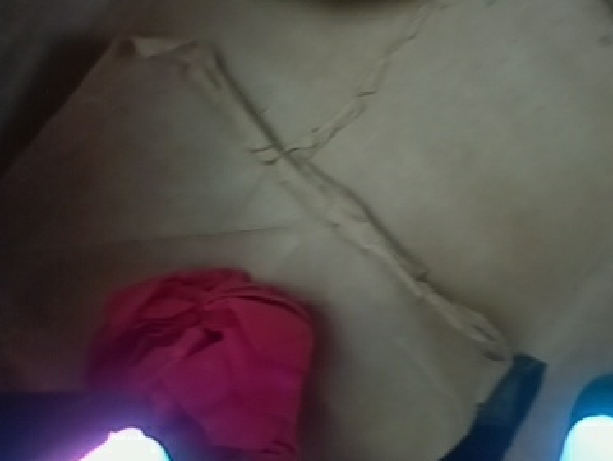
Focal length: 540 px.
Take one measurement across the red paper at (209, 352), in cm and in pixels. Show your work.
True size ~ 6.1 cm
Opposite edges: (111, 300), (302, 402)
Size in pixels = sqrt((302 - 111)**2 + (402 - 300)**2) = 217 px
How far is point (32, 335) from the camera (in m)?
0.17
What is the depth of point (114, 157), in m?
0.17
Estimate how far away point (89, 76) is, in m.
0.16
